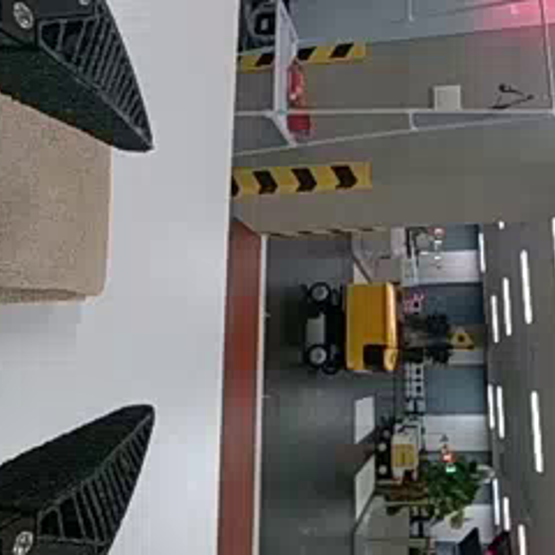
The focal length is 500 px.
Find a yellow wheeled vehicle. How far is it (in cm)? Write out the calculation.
Location: (352, 315)
Endpoints: (350, 369), (353, 286)
Size in pixels = sqrt((353 - 350)^2 + (369 - 286)^2) = 83 px
Physical size: about 69.3 cm
Distance = focal length * physical size / size in pixels = 500 * 69.3 / 83 = 417.5 cm
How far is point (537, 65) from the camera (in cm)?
224.7
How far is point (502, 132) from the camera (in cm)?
221.1
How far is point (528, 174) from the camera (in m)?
2.262
